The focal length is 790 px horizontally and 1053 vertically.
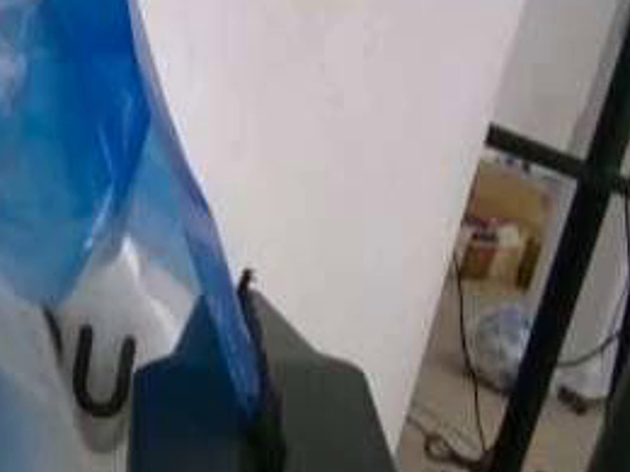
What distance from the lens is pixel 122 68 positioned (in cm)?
13.4

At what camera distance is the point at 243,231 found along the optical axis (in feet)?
1.469

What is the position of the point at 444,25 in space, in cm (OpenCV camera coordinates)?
(8.2, -10.3, 55.7)

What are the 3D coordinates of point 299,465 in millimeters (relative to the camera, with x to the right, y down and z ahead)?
(-2, 23, 106)

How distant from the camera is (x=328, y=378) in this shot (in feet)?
0.415

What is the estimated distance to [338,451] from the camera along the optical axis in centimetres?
11.1

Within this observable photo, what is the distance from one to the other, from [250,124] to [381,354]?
0.228m

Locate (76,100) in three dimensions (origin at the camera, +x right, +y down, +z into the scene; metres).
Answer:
(-0.042, -0.018, 0.137)

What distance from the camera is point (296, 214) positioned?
1.584ft

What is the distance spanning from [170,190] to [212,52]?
0.267m

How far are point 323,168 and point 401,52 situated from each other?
8.1 cm

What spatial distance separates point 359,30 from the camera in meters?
0.485

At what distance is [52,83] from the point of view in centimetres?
13.8

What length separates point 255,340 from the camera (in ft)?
0.429

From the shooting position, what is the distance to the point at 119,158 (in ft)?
0.453
